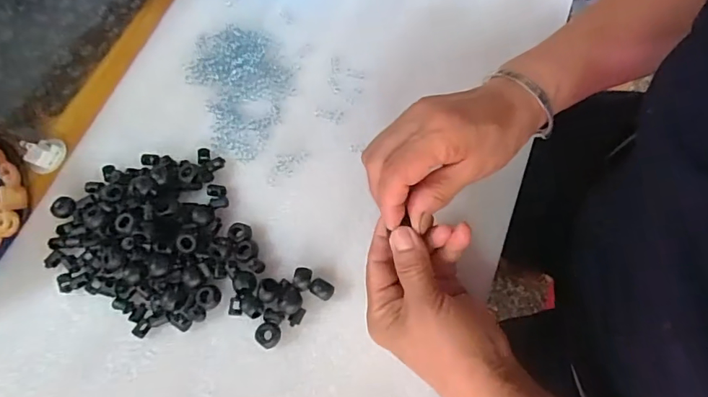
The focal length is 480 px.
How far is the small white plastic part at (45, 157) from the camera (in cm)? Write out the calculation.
Opposite edges: (21, 154), (67, 154)
True span ≈ 4.1 cm
Span in pixels = 67 − 21 = 46 px
Distance from the camera = focal length × true span / span in pixels = 480 × 4.1 / 46 = 42.8 cm
